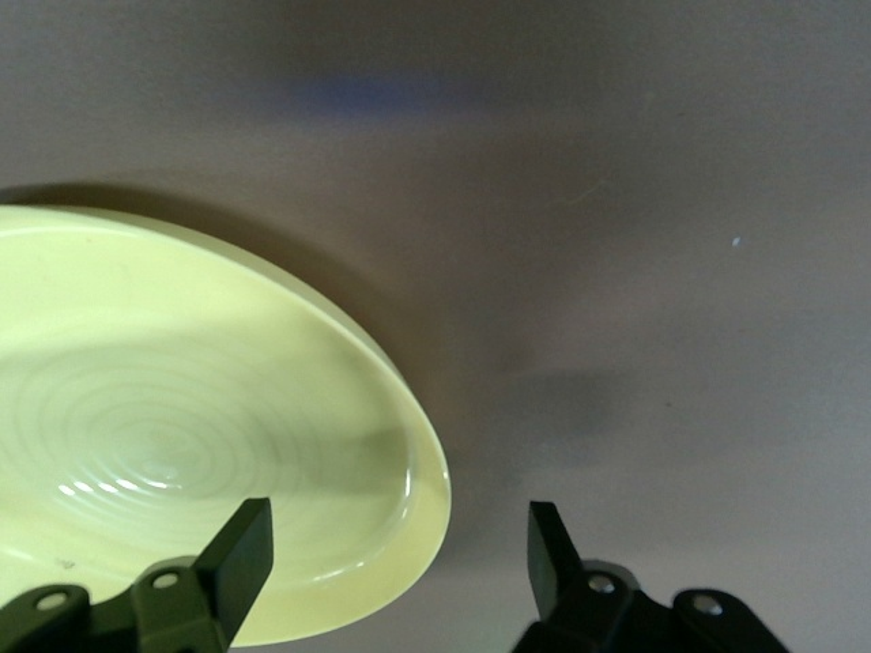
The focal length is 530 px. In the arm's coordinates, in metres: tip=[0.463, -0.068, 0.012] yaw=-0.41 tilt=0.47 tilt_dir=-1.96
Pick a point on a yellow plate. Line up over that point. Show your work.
Yellow plate: at (191, 423)
Going straight down, the gripper lands at: (405, 495)
Offset right in the picture ≈ -0.065 m
Offset up in the picture ≈ 0.029 m
Picture right, in the arm's axes = (cos(yaw), sin(yaw)) = (cos(-0.41), sin(-0.41)) = (0.917, -0.399)
Picture up, in the arm's axes = (-sin(yaw), cos(yaw)) = (0.399, 0.917)
Move = offset right × picture right + offset up × picture up = -0.065 × (0.917, -0.399) + 0.029 × (0.399, 0.917) = (-0.048, 0.053) m
New position = tip + move = (0.463, -0.068) + (-0.048, 0.053) = (0.415, -0.015) m
Length of the move = √((-0.048)² + 0.053²) = 0.072 m
Lined up before the move (within 0.02 m)? 0.072 ≥ 0.02, so no
